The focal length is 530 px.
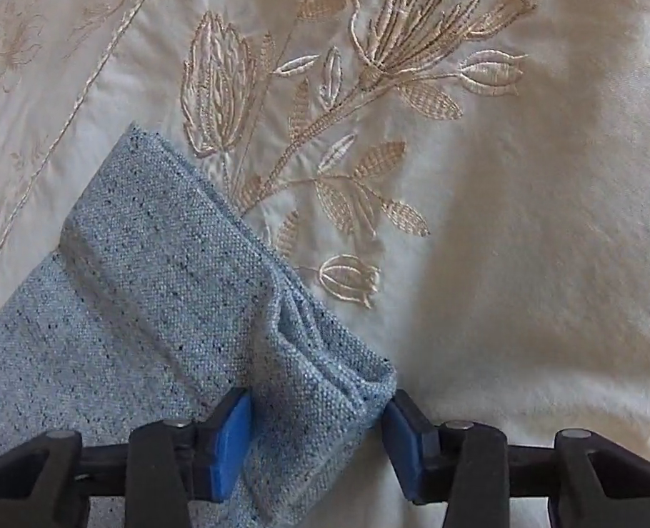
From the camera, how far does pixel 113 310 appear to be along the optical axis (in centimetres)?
18.1

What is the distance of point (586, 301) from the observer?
0.114 metres

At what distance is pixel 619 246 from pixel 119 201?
160mm

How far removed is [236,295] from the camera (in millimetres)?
161

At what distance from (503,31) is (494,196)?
43mm

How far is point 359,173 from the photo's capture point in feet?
0.490

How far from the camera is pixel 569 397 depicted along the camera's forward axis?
118 mm

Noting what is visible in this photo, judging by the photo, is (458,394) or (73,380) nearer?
(458,394)

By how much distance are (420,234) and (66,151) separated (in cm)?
17.1

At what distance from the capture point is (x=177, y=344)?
0.168 m

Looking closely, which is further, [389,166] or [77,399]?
[77,399]

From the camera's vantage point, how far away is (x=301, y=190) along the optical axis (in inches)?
6.33

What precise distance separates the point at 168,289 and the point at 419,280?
0.083m

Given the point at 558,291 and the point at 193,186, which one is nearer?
the point at 558,291

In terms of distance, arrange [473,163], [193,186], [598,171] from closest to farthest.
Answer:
[598,171] → [473,163] → [193,186]

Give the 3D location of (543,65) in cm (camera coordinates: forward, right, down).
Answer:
(11.5, 5.3, -4.8)

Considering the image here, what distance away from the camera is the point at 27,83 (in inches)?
11.11

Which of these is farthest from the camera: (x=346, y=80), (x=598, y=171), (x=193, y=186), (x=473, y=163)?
(x=193, y=186)

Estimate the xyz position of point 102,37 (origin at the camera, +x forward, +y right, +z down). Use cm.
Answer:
(25.1, -12.0, -12.3)

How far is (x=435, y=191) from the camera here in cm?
13.7

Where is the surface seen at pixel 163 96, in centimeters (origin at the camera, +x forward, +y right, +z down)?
(19.6, -6.4, -6.6)

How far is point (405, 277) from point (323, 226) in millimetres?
30

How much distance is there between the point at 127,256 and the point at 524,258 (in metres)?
0.130
